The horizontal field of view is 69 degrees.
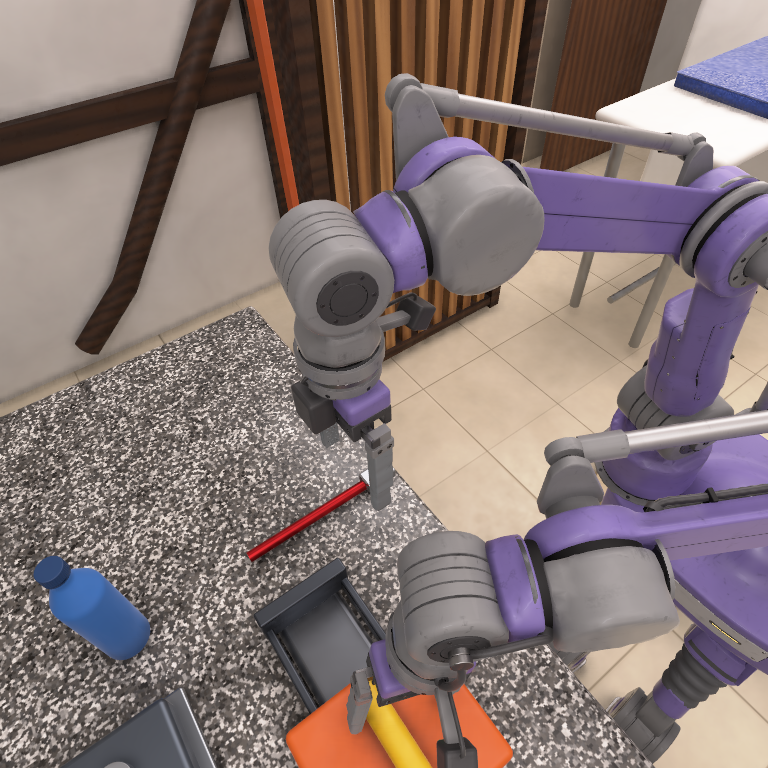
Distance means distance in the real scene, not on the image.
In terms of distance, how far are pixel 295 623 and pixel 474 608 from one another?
41.2cm

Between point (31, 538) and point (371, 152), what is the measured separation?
4.370 ft

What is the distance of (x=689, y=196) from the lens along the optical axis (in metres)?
0.49

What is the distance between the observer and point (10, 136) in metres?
1.64

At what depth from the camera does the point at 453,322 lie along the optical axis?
7.754 feet

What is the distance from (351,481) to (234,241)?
5.857 feet

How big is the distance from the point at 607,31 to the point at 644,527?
314.8 centimetres

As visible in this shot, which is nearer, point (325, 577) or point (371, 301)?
point (371, 301)

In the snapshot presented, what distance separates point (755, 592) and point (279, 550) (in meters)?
0.68

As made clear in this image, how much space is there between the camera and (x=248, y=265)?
97.04 inches

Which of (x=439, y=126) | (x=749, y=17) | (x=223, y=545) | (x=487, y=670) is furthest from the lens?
(x=749, y=17)

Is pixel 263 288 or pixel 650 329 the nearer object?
pixel 650 329

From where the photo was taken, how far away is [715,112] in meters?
1.75

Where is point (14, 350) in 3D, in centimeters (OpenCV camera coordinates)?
(-138.3, -12.5, 207.2)

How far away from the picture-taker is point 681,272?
8.490 ft

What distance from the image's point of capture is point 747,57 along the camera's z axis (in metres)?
1.92

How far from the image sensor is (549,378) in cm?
217.5

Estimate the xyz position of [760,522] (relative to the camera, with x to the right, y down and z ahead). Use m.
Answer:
(0.247, 0.091, 0.363)

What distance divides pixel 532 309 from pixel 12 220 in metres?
1.99

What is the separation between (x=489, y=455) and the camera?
1.95 meters

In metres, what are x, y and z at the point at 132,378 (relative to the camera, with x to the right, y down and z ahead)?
(-0.451, -0.010, 0.992)

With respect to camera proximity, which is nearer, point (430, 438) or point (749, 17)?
point (430, 438)

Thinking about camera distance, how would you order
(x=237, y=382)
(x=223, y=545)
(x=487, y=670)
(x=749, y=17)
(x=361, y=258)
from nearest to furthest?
(x=361, y=258)
(x=487, y=670)
(x=223, y=545)
(x=237, y=382)
(x=749, y=17)
